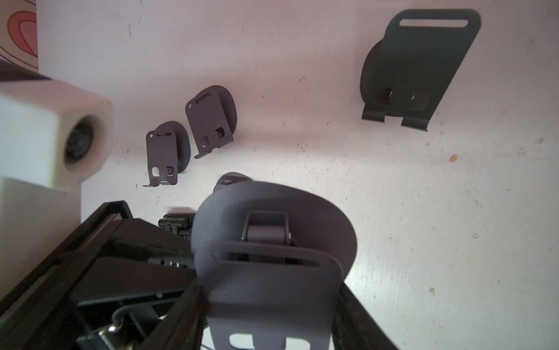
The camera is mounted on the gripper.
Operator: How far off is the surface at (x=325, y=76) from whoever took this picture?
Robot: Looks like 0.244 meters.
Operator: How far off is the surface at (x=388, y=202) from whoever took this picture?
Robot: Looks like 0.229 meters.
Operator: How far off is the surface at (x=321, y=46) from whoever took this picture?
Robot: Looks like 0.244 meters.
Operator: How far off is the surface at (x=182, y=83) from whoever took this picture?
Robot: Looks like 0.319 meters.
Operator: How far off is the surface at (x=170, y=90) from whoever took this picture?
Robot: Looks like 0.329 meters.
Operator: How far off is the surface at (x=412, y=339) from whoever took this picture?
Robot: Looks like 0.229 meters.
